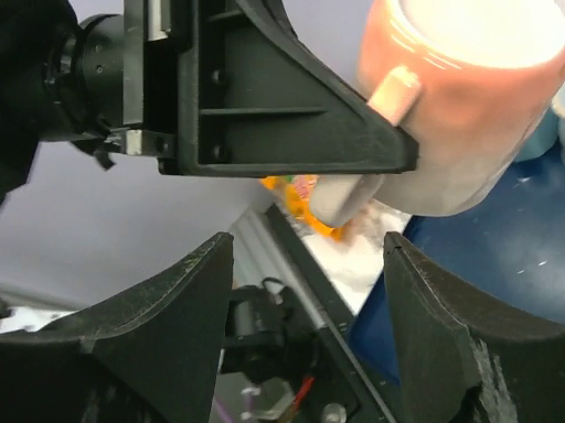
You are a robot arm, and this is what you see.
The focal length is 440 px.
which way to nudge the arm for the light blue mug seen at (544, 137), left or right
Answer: Right.
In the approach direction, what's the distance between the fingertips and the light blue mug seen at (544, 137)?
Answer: Approximately 24.8 cm.
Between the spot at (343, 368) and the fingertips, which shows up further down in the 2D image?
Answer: The spot at (343, 368).
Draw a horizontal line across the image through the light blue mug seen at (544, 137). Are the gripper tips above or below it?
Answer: Below.
